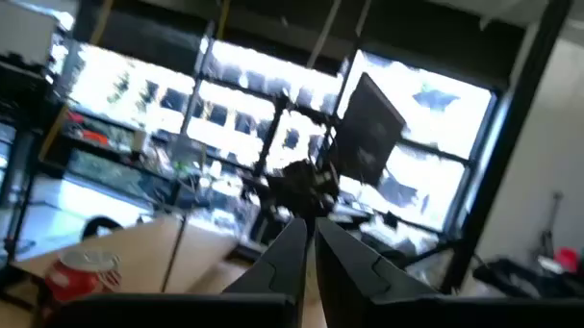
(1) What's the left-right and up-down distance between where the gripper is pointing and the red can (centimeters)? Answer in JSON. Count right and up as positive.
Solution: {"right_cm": -18.8, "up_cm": -12.3}
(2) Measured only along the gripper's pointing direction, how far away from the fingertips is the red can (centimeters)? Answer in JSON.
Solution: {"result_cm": 13.5}
